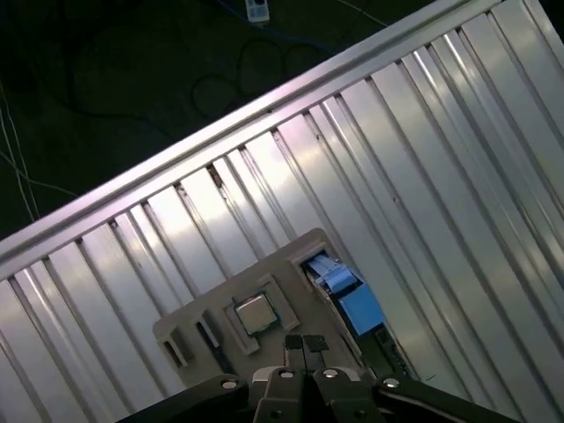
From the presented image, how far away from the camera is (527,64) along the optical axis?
392mm

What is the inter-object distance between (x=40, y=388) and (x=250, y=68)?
1.116 meters

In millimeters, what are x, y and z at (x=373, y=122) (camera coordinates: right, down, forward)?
(102, -104, 385)

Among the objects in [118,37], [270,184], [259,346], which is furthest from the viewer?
[118,37]

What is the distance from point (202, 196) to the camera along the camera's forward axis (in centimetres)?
37.5

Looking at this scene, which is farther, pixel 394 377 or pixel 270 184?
pixel 270 184

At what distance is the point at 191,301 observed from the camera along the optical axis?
0.363 metres

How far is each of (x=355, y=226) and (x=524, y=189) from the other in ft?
0.649

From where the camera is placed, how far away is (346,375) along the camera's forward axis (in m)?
0.117

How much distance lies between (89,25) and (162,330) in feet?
4.132

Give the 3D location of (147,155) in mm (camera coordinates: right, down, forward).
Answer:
(-458, -211, 1199)

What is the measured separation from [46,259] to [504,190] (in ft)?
1.668

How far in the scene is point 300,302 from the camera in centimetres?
36.4

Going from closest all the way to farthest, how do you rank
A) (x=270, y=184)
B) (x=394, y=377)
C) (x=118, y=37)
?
(x=394, y=377)
(x=270, y=184)
(x=118, y=37)

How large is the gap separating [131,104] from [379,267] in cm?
111.9

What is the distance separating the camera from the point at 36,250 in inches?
14.35

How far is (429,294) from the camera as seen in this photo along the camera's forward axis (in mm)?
383

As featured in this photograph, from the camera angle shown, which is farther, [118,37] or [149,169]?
[118,37]

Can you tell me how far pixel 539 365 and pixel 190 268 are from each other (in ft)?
1.310

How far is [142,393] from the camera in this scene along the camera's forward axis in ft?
1.197

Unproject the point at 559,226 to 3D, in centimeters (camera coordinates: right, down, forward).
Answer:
(31.4, 1.1, 38.9)

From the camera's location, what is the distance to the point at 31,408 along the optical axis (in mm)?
360
